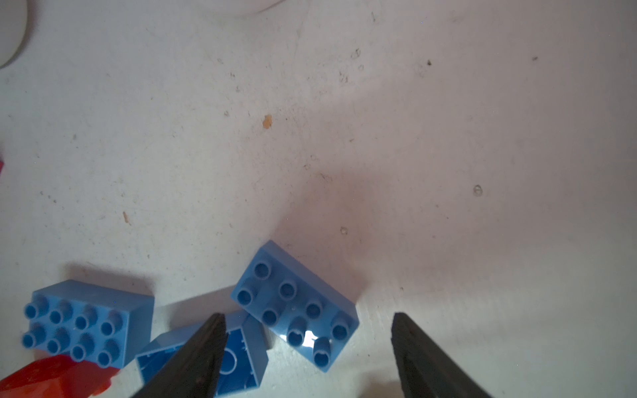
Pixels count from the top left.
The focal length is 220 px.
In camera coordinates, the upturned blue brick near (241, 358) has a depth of 12 cm.
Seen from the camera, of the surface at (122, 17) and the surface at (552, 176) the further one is the surface at (122, 17).
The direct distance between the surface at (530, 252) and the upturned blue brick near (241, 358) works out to 17 cm.
